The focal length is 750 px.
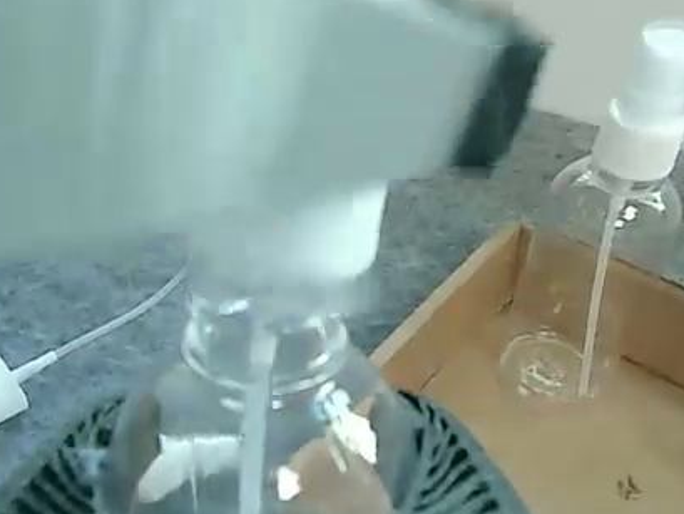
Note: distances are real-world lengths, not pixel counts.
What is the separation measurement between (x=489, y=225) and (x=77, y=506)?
30.1 centimetres

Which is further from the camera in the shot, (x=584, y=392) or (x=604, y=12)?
(x=604, y=12)

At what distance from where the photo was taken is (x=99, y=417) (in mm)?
102

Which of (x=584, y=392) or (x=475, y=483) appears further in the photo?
(x=584, y=392)

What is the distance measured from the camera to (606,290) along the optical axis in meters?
0.256

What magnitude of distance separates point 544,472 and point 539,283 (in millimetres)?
65

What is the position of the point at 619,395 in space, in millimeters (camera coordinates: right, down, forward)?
(104, 52, 292)

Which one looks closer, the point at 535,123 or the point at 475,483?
the point at 475,483

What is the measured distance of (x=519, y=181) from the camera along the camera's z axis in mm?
396

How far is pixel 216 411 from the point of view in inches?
3.63

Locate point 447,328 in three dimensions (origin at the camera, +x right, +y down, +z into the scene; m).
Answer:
(0.039, 0.027, 0.282)

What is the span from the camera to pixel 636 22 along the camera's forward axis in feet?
1.352

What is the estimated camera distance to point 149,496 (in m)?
0.092

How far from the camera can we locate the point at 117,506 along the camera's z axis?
0.301ft

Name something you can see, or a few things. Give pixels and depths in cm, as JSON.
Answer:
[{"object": "held bottle", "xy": [239, 513], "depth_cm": 9.1}]

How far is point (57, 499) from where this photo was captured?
8.7 cm

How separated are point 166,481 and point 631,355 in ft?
0.820

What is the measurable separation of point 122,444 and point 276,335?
0.027m
